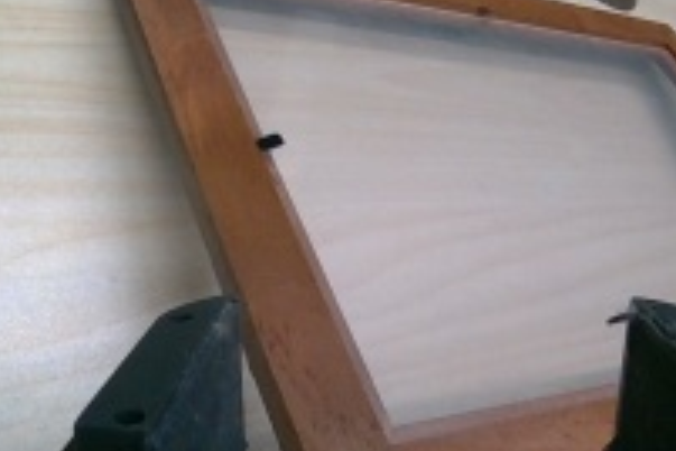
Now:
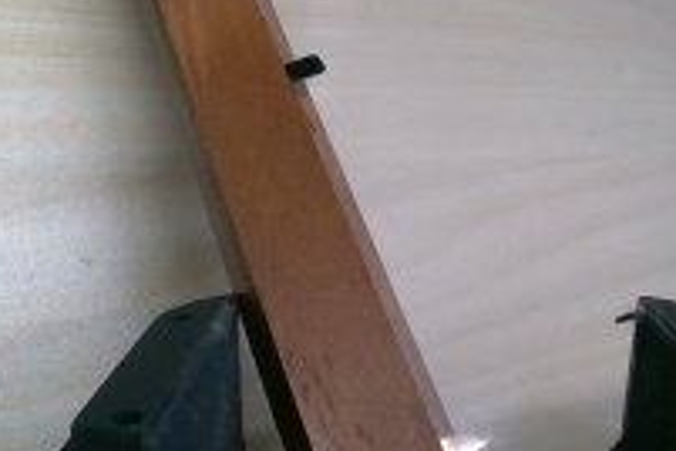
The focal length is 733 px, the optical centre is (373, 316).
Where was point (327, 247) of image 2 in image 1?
[284, 261]
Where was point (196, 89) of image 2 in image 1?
[194, 157]
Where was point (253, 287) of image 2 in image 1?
[234, 285]
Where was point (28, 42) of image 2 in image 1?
[67, 125]
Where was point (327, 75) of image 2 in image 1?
[286, 147]
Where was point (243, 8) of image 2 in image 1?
[226, 102]
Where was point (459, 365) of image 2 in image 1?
[387, 361]
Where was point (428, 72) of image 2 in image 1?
[365, 146]
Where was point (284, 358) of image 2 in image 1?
[255, 329]
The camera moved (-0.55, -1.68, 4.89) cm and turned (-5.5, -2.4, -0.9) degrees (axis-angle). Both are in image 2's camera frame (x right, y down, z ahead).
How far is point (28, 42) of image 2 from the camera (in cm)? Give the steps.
Match in image 1: (67, 125)
Lens distortion: small
With the camera's turn undone = (67, 125) rotated by (5.5, 2.4, 0.9) degrees = (97, 47)
Parallax in x = 97 - 28 = 69 px
Pixels from centre = 97 - 373 = -276 px
Depth = (focal length · move right - pixels from centre · move ahead) / parallax = (733 · (-0.55) - (-276) · 4.89) / 69 = (-403.15 - (-1349.64)) / 69 = 946.49 / 69 = 13.7 cm
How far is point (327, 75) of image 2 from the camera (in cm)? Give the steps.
Match in image 1: (286, 147)
Lens distortion: small
With the camera's turn undone = (286, 147) rotated by (5.5, 2.4, 0.9) degrees = (318, 71)
Parallax in x = 318 - 327 = -9 px, too small to triangulate
Depth ≈ 16.4 cm
